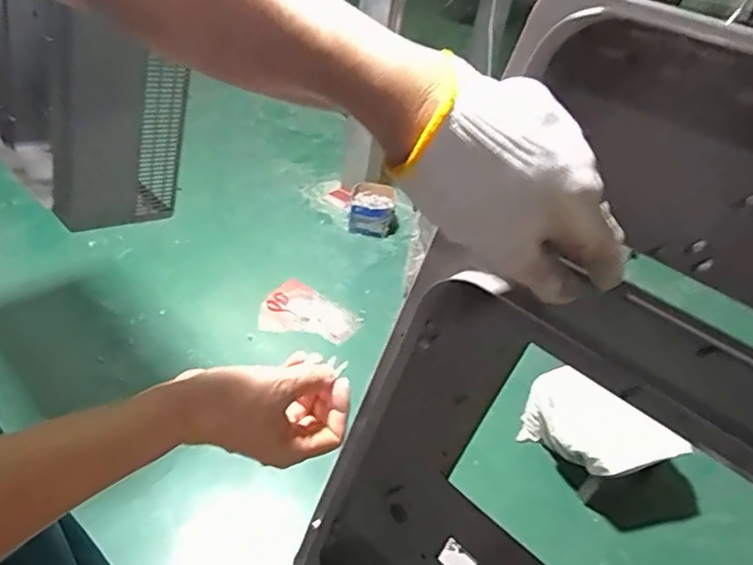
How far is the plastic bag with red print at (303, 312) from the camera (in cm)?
167.3
